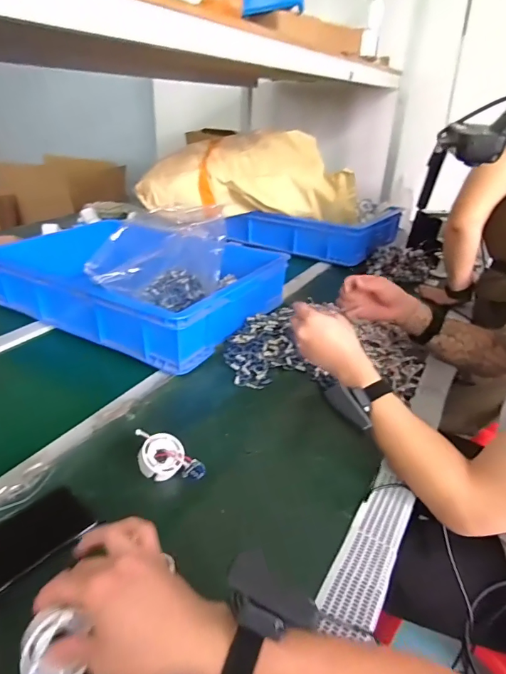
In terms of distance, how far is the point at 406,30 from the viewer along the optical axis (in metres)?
1.517

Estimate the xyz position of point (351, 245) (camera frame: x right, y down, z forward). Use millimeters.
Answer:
(278, -261, 1192)

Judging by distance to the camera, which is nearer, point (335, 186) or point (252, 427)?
point (252, 427)

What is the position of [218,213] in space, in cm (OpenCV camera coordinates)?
(-6.3, -22.0, 73.5)

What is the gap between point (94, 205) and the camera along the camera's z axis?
1.553m

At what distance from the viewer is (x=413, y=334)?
80.4 centimetres

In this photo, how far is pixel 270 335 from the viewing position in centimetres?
81.5

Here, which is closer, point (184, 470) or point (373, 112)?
point (184, 470)

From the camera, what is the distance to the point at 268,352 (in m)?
0.783

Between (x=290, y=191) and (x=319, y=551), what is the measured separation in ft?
3.392

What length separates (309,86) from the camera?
6.493ft

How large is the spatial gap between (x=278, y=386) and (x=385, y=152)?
4.490ft

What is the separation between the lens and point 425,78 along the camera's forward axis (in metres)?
1.557

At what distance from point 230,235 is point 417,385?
2.817 ft

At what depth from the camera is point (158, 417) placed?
1.998ft

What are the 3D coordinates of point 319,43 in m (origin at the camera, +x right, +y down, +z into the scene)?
(0.155, -0.686, 0.986)

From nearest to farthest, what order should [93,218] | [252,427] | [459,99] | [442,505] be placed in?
[442,505], [252,427], [459,99], [93,218]

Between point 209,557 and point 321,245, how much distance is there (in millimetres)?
997

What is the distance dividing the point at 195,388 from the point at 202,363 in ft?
0.246

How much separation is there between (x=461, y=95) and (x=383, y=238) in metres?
0.430

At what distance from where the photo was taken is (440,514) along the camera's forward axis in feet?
1.661

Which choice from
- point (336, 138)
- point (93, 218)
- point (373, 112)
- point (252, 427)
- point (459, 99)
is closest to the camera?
point (252, 427)

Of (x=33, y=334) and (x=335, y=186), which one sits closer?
(x=33, y=334)
